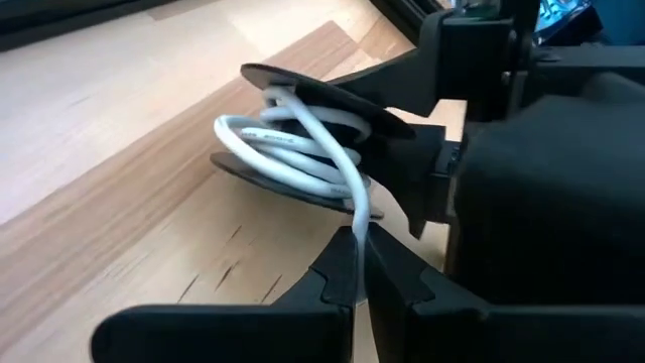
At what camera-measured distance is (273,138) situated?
0.117 metres

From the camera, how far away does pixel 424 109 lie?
0.116 m

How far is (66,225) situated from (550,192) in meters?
0.131

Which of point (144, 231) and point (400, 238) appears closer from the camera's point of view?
point (144, 231)

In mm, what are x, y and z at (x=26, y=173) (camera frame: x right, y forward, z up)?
(-93, 101, 3)

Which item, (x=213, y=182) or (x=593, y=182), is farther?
(x=213, y=182)

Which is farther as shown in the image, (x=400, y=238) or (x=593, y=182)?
(x=400, y=238)

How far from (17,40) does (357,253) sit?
140 mm

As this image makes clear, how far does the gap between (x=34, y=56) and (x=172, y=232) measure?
8.2 centimetres

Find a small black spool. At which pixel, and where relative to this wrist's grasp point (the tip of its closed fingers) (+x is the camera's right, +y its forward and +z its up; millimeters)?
[301,131], offset (-19, 17, 40)

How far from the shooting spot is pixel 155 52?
0.484 ft

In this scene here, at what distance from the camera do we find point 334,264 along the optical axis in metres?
0.075

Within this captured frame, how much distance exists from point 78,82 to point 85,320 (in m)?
0.087

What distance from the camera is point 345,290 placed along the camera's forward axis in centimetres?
6.4

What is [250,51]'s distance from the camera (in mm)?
182

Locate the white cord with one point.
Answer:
(359, 214)

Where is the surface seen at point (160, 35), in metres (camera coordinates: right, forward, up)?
(-0.078, 0.154, 0.071)

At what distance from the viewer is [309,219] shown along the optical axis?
152mm

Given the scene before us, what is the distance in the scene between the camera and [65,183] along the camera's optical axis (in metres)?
0.105
